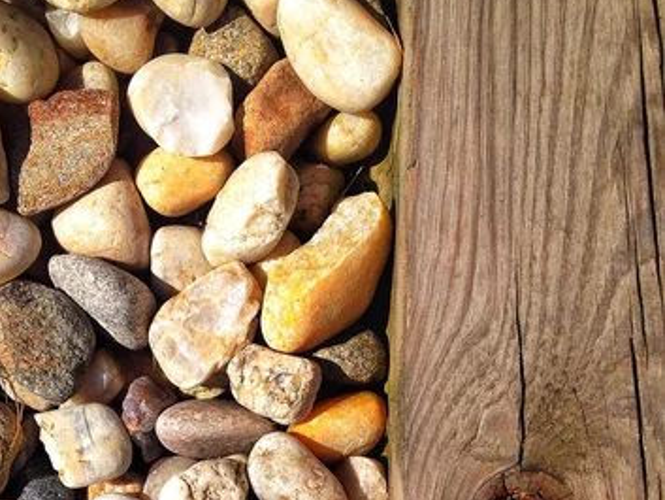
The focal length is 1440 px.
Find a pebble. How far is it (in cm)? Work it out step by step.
Position in the image: (328, 276)
Opposite edges: (274, 348), (383, 204)
Span in the image = √((383 − 274)² + (348 − 204)²) = 181 px
True span ≈ 4.2 cm
Depth = focal length × true span ÷ span in the image = 1440 × 4.2 ÷ 181 = 33.4 cm
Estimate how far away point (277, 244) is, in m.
0.347
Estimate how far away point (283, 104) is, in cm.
34.5
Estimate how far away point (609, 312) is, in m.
0.298
